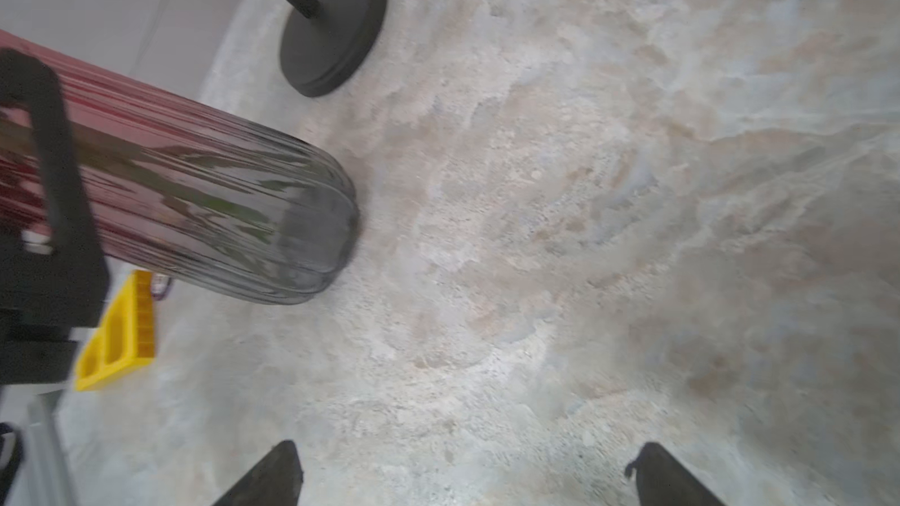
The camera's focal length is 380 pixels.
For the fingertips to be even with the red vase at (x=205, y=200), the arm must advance 12 centimetres.
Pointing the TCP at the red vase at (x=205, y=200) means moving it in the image up.
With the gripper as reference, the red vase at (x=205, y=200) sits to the left.
